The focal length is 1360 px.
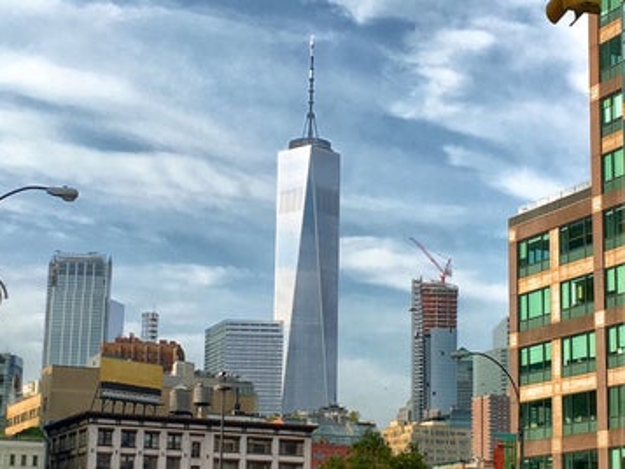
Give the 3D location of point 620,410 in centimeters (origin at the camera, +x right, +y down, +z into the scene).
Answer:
(1472, 841, 6470)

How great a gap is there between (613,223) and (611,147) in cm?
380

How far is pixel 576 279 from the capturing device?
70422mm

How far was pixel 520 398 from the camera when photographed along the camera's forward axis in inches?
2896

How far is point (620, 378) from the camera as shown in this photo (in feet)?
215

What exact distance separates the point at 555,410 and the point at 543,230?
391 inches

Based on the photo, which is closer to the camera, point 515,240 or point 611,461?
point 611,461

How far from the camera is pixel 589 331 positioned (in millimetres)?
68787

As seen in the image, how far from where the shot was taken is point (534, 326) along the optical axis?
7410cm

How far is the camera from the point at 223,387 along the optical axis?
77.9 metres

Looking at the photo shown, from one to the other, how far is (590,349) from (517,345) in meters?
7.58

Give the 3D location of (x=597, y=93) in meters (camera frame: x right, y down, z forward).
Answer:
(14.64, -7.23, 69.52)

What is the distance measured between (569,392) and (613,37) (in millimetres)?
18249

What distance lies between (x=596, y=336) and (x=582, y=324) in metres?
1.70

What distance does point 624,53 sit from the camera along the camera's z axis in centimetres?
5805

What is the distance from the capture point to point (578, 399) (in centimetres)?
6899

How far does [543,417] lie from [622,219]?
1261 cm

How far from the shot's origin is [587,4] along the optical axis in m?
43.9

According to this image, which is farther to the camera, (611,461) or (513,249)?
(513,249)

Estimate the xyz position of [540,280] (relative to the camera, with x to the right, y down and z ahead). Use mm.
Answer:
(12409, 2530, 73965)
